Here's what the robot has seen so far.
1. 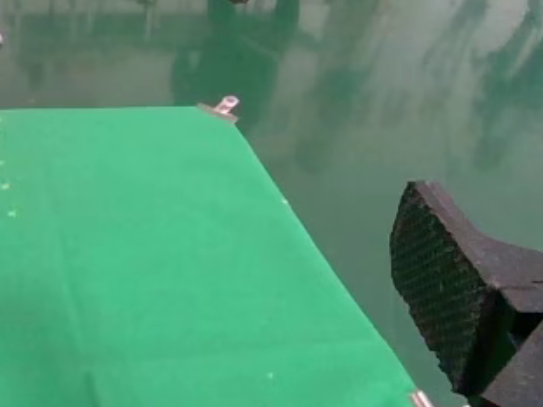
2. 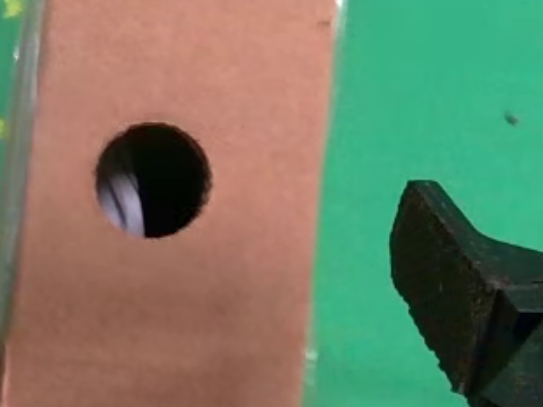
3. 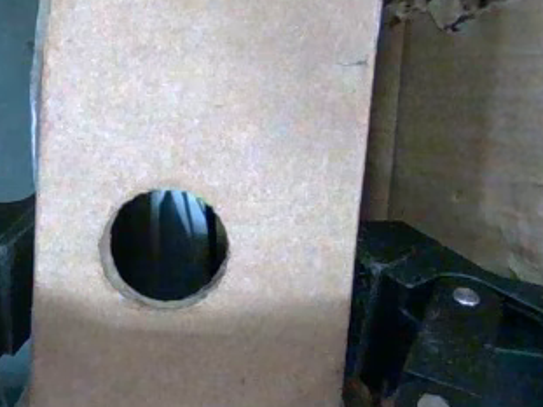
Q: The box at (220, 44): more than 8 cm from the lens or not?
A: Yes.
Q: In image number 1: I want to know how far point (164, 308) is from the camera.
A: 84.4 cm.
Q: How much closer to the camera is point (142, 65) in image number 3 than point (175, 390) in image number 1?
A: 63.9 cm.
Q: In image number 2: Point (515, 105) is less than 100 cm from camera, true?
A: Yes.
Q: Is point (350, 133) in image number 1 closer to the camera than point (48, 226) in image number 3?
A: No.
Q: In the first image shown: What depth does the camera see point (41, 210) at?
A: 95.1 cm.
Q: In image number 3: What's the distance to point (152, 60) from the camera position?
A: 11.7 cm.
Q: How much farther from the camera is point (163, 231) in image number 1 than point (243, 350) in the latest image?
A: 82.8 cm.
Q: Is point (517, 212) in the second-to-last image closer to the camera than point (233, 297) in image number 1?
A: Yes.
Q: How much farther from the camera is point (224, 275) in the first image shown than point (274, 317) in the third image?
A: 78.1 cm.
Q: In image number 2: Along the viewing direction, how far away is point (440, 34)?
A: 40.7 cm.
